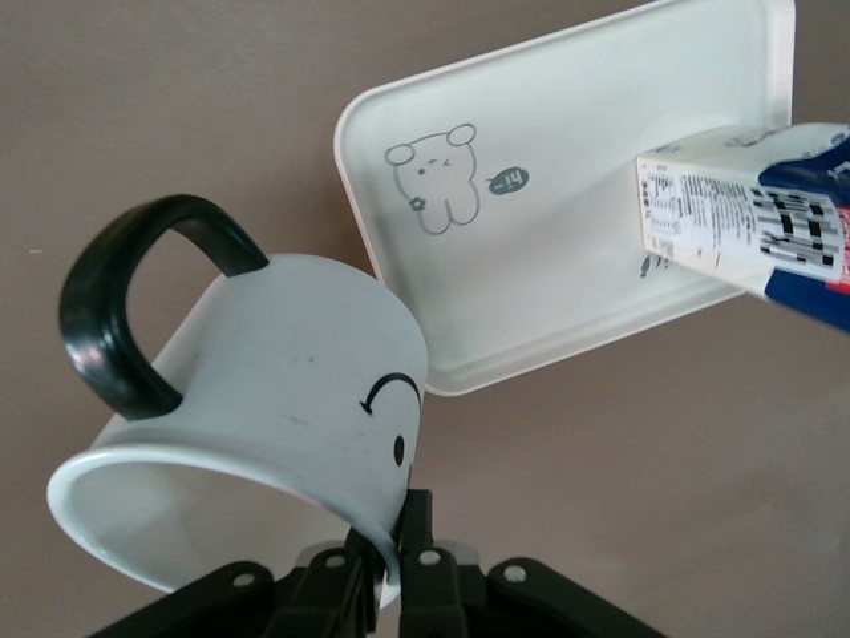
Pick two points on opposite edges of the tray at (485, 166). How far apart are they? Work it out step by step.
True size ≈ 22.1 cm
Edges: (549, 34), (641, 330)
Apparent size = √((641 − 549)² + (330 − 34)²) = 310 px
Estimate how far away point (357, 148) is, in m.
0.314
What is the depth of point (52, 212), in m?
0.298
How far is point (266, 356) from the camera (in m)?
0.127
